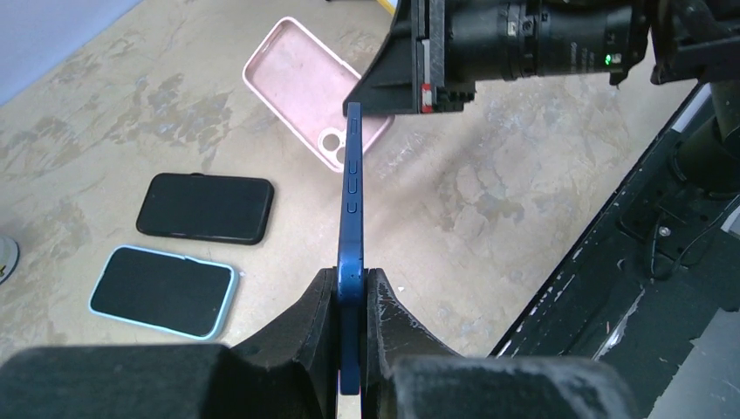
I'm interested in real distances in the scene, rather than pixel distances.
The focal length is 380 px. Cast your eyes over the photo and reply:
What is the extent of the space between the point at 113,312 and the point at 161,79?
0.314 meters

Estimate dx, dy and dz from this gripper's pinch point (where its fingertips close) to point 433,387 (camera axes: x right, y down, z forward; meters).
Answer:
(0.013, -0.010, -0.117)

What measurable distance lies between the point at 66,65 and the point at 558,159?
0.684 meters

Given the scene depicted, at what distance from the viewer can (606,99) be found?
1.342ft

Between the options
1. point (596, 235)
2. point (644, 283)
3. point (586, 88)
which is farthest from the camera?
point (586, 88)

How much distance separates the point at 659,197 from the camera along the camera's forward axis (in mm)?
350

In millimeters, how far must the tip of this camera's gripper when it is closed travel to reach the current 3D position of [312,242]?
248

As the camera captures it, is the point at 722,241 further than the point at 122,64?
No

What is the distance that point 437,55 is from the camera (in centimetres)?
24.8

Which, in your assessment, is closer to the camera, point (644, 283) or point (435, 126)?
point (644, 283)

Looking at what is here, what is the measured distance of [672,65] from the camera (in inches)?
7.93

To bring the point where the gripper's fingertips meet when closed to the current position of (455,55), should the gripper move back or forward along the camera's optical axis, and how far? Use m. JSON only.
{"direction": "forward", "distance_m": 0.104}

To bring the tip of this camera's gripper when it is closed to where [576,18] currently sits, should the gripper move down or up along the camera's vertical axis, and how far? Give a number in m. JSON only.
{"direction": "up", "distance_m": 0.137}

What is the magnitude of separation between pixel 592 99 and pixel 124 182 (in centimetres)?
55.4

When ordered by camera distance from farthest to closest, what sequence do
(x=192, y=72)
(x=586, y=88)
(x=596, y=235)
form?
(x=192, y=72), (x=586, y=88), (x=596, y=235)

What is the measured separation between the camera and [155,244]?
411 mm

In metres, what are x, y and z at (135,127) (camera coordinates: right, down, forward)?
(-0.311, -0.112, 0.482)

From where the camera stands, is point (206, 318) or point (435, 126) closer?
point (206, 318)

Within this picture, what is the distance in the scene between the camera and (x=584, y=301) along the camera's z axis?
331 millimetres

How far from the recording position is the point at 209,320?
1.178 ft

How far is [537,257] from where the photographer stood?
355mm

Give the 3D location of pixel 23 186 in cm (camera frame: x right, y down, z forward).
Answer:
(-44.6, -3.4, 46.9)

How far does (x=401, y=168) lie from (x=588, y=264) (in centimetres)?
20.4

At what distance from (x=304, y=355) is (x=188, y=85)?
527 millimetres

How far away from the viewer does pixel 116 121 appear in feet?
1.609

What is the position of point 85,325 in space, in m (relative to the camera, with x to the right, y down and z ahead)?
(-0.302, 0.117, 0.387)

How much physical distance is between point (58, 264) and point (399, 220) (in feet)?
1.272
